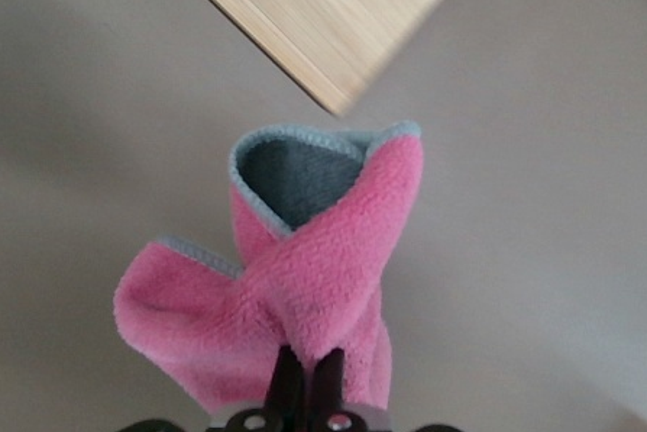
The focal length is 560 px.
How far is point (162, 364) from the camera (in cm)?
16.7
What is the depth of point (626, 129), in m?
0.678
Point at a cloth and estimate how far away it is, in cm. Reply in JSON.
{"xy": [323, 297], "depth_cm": 14.6}
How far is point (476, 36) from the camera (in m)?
0.556
